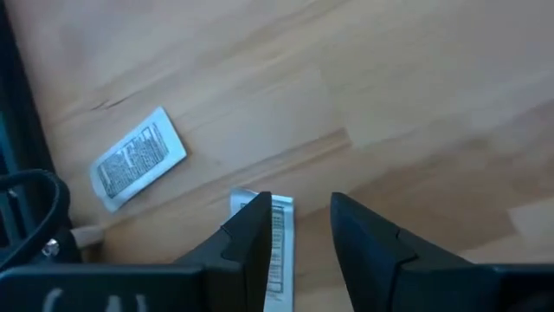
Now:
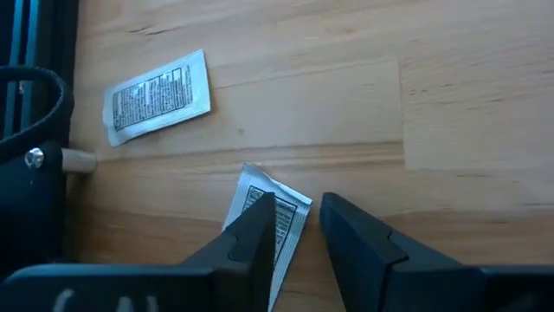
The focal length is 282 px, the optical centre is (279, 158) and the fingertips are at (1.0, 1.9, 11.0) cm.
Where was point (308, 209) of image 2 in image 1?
[292, 206]
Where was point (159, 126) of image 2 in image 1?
[148, 182]
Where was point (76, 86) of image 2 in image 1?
[58, 171]
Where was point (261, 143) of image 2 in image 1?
[238, 167]
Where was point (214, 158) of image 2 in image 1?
[203, 192]
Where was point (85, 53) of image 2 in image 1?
[56, 139]
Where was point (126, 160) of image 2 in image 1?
[128, 220]
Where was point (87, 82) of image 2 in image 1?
[68, 165]
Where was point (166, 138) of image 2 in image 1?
[157, 189]
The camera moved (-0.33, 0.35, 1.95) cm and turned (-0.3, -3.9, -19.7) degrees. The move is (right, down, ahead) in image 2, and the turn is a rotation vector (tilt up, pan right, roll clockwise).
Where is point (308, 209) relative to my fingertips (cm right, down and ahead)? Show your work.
Same point in image 1: (292, 206)
Lens distortion: small
With the camera's turn undone = (292, 206) rotated by (0.3, 3.9, 19.7) degrees = (294, 210)
Disparity in x = 294 − 308 = -14 px
Pixels from centre = 294 − 279 = 15 px
Depth = (focal length × move right − pixels from centre × move ahead) / disparity = (282 × (-0.33) − 15 × 1.95) / (-14) = (-93.06 − 29.25) / (-14) = -122.31 / (-14) = 8.7 cm
Right of the camera = (x − centre x) × depth / focal length = (308 − 279) × 8.7 / 282 = 0.9 cm
Down from the camera = (y − centre y) × depth / focal length = (209 − 158) × 8.7 / 282 = 1.6 cm
From the fingertips = (right, down, depth) − fingertips = (0.9, 1.6, 8.7) − (1.0, 1.9, 11.0) = (-0.1, -0.3, -2.3) cm
Between the fingers? maybe
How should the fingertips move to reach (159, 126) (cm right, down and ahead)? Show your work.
Same point in image 1: (148, 182)
Lens distortion: small
With the camera's turn undone = (148, 182) rotated by (0.3, 3.9, 19.7) degrees = (170, 139)
Disparity in y = 139 − 126 = 13 px
Pixels from centre = 139 − 158 = -19 px
Depth = (focal length × move down − pixels from centre × move ahead) / disparity = (282 × 0.35 − (-19) × 1.95) / 13 = (98.7 − (-37.05)) / 13 = 135.75 / 13 = 10.4 cm
Right of the camera = (x − centre x) × depth / focal length = (159 − 279) × 10.4 / 282 = -4.4 cm
Down from the camera = (y − centre y) × depth / focal length = (126 − 158) × 10.4 / 282 = -1.2 cm
From the fingertips = (right, down, depth) − fingertips = (-4.4, -1.2, 10.4) − (1.0, 1.9, 11.0) = (-5.4, -3.1, -0.6) cm
Between the fingers? no
